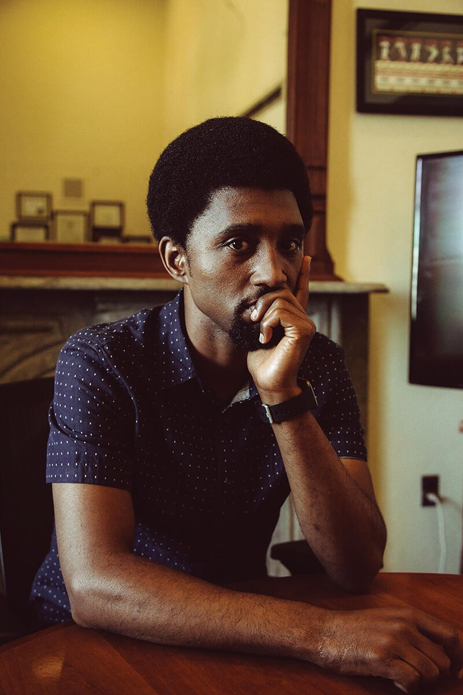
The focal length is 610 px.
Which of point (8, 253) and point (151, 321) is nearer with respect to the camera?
point (151, 321)

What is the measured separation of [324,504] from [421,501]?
58.9 inches

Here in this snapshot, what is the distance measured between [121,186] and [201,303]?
3.03m

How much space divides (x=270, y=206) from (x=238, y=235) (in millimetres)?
72

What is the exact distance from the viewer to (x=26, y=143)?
3678 millimetres

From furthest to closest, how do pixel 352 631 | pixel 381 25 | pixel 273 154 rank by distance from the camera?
pixel 381 25
pixel 273 154
pixel 352 631

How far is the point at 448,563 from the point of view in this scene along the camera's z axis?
7.70 ft

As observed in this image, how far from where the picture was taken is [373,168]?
7.30 feet

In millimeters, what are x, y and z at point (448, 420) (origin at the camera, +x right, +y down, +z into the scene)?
(826, 278, 2314)

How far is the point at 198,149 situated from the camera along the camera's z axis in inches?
41.8

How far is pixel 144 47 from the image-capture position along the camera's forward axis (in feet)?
12.9

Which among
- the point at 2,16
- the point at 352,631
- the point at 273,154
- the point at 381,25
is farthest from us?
the point at 2,16

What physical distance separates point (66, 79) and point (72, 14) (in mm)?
373

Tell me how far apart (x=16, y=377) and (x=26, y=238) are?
1.39 meters

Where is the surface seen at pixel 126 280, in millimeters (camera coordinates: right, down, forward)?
(-366, -235, 2123)

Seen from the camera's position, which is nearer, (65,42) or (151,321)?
(151,321)

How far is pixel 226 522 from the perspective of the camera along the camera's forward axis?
109cm

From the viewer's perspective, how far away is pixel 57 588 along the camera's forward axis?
1041 mm

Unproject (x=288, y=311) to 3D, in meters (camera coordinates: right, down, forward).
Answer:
(0.10, -0.06, 1.02)

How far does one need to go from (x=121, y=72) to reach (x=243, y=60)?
1441mm

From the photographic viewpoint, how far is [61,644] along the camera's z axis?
2.35 ft

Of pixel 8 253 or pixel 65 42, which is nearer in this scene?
pixel 8 253

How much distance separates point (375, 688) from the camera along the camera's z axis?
65 centimetres
